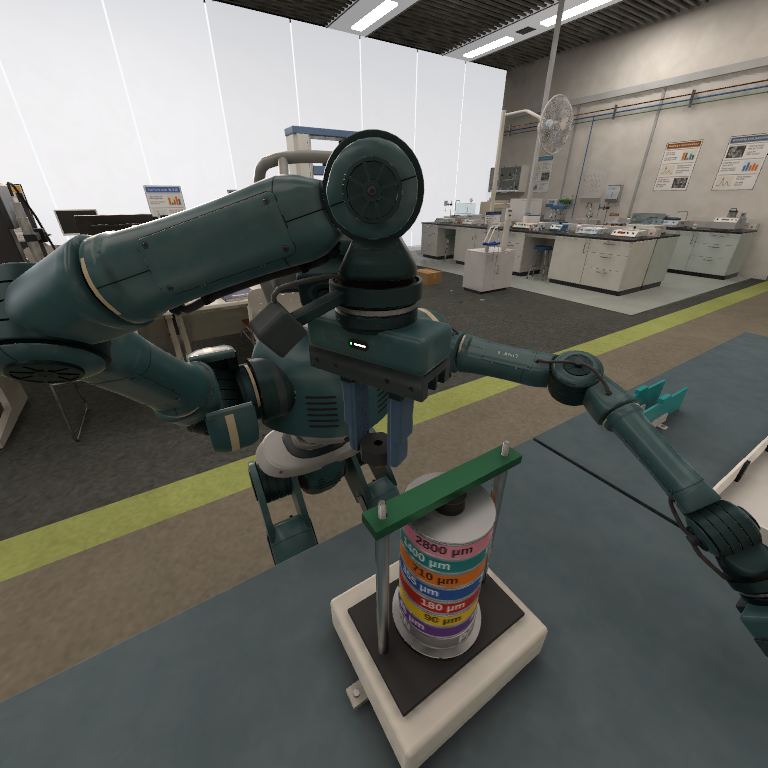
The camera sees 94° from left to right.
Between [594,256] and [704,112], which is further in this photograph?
[704,112]

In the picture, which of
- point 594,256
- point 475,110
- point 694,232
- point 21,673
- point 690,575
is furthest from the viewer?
point 475,110

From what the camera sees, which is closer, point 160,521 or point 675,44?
point 160,521

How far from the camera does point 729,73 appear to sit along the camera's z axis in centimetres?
612.5

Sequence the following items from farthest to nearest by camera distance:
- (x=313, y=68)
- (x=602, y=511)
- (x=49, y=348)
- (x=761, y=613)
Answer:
1. (x=313, y=68)
2. (x=602, y=511)
3. (x=761, y=613)
4. (x=49, y=348)

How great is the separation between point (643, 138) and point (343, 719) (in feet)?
33.983

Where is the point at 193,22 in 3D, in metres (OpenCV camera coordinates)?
(-3.195, -6.063, 5.981)

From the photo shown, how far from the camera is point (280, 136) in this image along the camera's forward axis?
7.282 meters

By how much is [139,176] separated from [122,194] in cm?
44.1

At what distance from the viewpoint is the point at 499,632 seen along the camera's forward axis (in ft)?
1.574

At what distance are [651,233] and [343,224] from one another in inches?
269.57

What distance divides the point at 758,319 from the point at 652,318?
126.1 centimetres

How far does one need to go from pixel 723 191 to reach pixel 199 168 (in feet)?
32.101

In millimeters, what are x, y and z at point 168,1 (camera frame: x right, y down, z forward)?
(-3468, -6155, 5739)

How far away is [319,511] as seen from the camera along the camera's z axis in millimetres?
1729

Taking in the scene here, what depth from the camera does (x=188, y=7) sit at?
19.301ft

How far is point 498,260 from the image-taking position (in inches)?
211.64

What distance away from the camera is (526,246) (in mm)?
6502

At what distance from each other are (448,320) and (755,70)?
7.096 m

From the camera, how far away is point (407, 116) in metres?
8.498

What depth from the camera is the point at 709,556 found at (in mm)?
660

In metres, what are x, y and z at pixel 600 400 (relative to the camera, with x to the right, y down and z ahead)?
(0.372, 0.028, 0.613)

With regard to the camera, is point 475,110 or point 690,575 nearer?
point 690,575
